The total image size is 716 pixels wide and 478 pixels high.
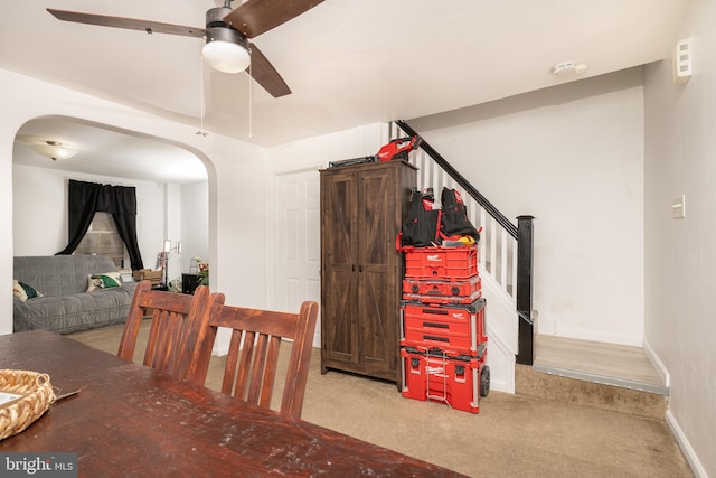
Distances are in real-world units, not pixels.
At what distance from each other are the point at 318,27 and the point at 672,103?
7.52 ft

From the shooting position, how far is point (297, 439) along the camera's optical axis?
0.72 m

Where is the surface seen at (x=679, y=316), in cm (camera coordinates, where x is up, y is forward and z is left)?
(-47, 202, -195)

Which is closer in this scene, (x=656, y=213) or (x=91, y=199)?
(x=656, y=213)

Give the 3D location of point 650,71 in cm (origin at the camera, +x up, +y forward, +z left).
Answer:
(136, 270, -236)

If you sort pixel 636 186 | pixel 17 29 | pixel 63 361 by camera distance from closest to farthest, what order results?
1. pixel 63 361
2. pixel 17 29
3. pixel 636 186

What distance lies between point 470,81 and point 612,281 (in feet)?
7.28

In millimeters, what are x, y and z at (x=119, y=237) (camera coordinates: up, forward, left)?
(22, 6480, 4639)

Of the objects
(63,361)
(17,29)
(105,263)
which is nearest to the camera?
(63,361)

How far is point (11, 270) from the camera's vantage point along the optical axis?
231cm

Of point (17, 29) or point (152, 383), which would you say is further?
point (17, 29)

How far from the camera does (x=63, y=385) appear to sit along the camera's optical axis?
0.98 meters

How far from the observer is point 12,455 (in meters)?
0.65

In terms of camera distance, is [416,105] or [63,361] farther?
[416,105]

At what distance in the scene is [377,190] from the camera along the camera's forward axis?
2873mm

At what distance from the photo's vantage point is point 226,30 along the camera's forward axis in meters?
1.38

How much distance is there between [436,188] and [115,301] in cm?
492

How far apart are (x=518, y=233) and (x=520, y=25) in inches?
56.5

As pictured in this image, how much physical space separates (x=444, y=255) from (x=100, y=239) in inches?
260

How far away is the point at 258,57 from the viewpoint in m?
1.63

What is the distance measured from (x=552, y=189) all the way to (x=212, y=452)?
353 cm

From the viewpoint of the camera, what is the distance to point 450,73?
2434 millimetres

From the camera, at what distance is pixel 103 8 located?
174 centimetres
